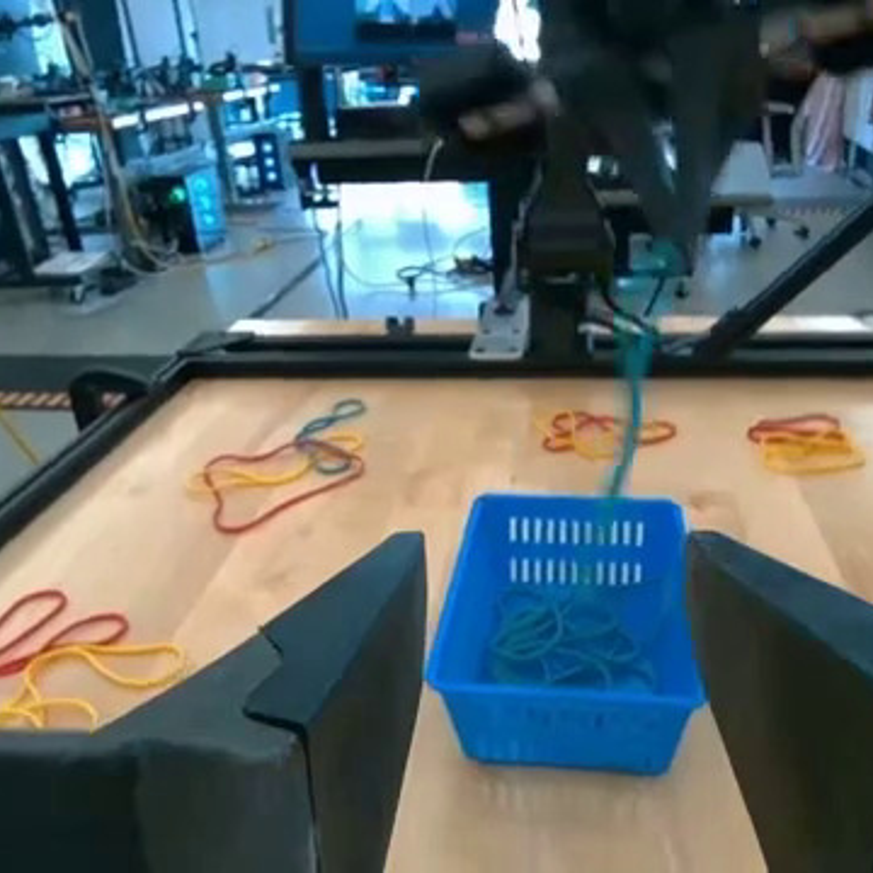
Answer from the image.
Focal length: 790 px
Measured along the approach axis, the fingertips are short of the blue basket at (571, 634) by 26 centimeters.
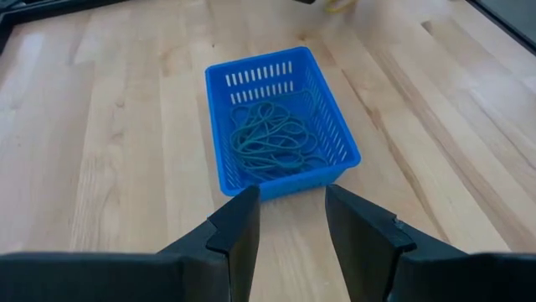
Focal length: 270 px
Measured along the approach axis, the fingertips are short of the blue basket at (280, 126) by 19 centimeters.
